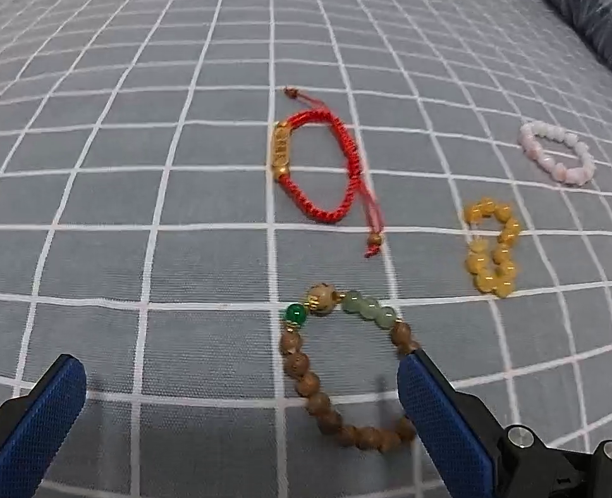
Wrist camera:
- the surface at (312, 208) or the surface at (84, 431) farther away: the surface at (312, 208)
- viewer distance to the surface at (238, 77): 23.4cm
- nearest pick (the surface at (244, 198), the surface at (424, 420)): the surface at (424, 420)
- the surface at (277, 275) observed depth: 15.4cm
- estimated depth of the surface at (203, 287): 14.6cm
